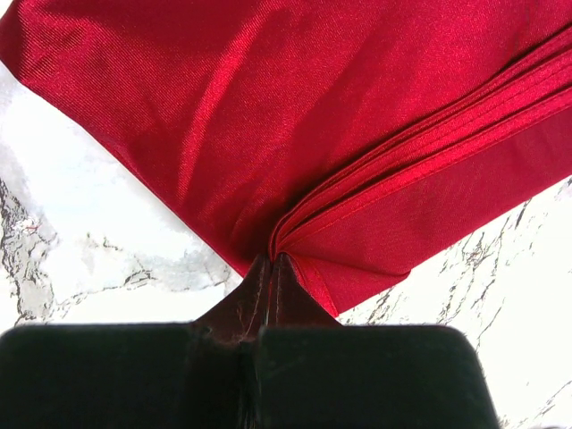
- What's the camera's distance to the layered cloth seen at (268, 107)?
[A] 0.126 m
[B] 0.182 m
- [A] 0.126 m
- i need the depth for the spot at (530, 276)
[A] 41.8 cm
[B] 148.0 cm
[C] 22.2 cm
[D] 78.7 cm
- [C] 22.2 cm
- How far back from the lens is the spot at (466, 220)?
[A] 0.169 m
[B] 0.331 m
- [A] 0.169 m
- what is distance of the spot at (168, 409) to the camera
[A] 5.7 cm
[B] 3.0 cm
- [B] 3.0 cm
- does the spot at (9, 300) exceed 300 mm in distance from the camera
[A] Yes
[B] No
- [B] No
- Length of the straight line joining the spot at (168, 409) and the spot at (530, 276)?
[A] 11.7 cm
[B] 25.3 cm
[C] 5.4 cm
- [B] 25.3 cm
